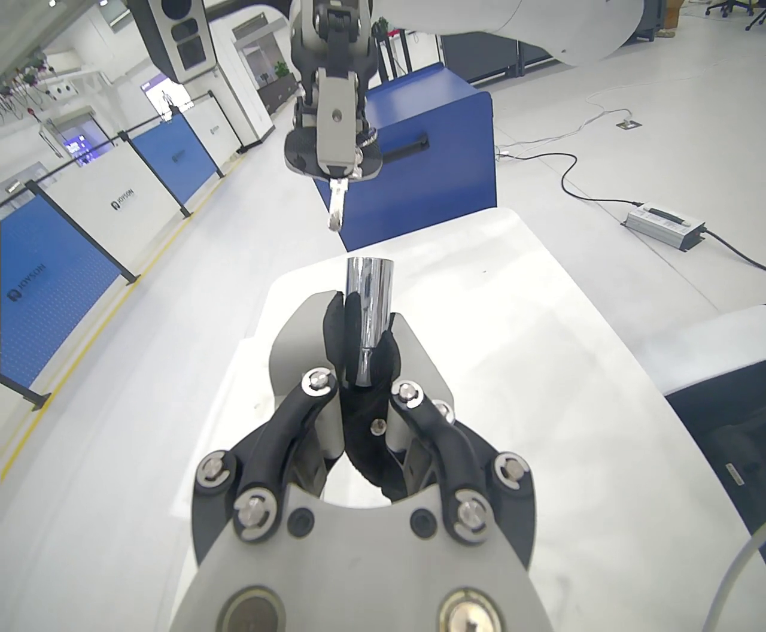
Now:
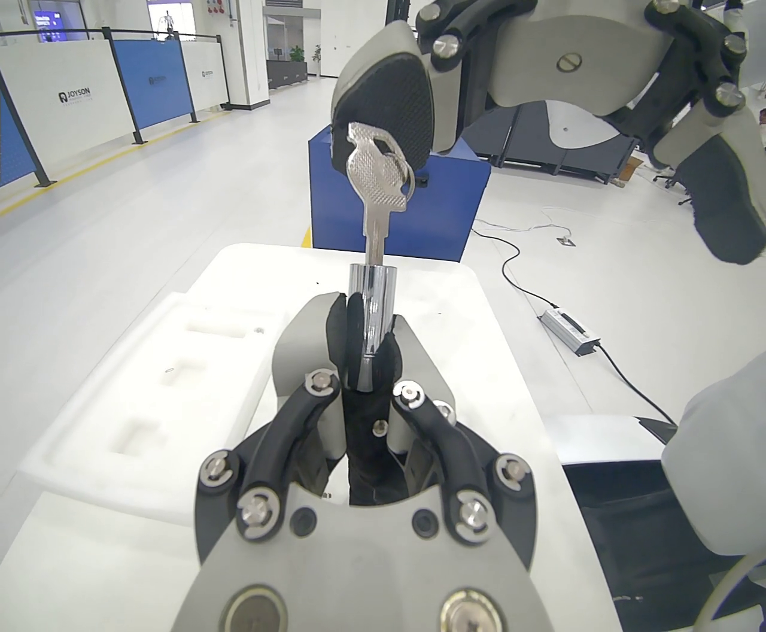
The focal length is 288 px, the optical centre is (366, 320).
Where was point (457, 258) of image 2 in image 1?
[493, 203]
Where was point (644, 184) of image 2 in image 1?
[697, 23]
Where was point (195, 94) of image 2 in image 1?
[212, 152]
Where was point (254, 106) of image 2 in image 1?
[263, 138]
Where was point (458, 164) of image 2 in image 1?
[451, 109]
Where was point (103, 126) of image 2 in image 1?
[156, 214]
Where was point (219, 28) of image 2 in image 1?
[207, 84]
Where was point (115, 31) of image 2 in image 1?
[130, 130]
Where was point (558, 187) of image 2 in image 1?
[598, 67]
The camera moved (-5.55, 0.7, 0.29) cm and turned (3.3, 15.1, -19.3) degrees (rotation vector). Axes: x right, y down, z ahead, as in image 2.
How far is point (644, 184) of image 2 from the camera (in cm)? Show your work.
Same point in image 1: (697, 23)
Lens distortion: too large to triangulate
Depth by eye ~ 416.4 cm
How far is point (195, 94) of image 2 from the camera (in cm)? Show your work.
Same point in image 1: (212, 152)
Lens distortion: too large to triangulate
Depth by eye ~ 416.0 cm
